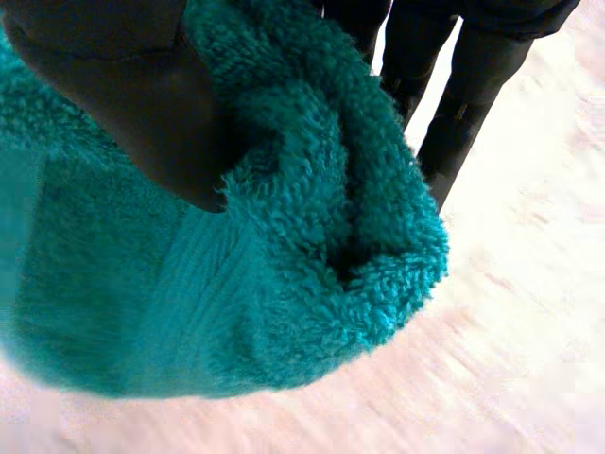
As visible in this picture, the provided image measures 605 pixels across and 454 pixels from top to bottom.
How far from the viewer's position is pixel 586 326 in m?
0.618

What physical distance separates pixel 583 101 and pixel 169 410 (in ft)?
2.913

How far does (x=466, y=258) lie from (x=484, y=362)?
16.0 centimetres

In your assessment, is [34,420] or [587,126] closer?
[34,420]

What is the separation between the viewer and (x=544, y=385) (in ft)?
1.898

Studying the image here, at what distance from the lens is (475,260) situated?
0.594 metres

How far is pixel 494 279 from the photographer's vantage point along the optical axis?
596 millimetres

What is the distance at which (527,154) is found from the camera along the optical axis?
0.658 meters

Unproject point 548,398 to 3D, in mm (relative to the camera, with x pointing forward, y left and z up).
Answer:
(575, -389, -273)

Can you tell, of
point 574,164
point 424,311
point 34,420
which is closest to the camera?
point 34,420

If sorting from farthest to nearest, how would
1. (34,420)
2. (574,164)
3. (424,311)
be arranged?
(574,164) > (424,311) > (34,420)

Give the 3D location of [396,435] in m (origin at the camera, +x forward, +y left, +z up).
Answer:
(0.514, -0.135, -0.294)

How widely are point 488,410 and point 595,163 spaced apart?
19.58 inches

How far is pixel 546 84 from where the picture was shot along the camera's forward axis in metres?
0.700

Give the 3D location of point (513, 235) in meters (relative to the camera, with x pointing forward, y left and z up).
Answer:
(0.620, -0.359, -0.020)

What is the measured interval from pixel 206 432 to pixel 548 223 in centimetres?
63.4

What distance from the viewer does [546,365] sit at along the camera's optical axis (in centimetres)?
58.7

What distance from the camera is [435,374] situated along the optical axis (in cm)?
54.3

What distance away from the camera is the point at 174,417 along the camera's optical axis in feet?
1.506

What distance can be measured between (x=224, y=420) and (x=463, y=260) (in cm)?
42.1

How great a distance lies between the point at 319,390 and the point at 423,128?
43.8 centimetres

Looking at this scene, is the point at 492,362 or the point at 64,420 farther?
the point at 492,362

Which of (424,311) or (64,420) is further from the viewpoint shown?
(424,311)
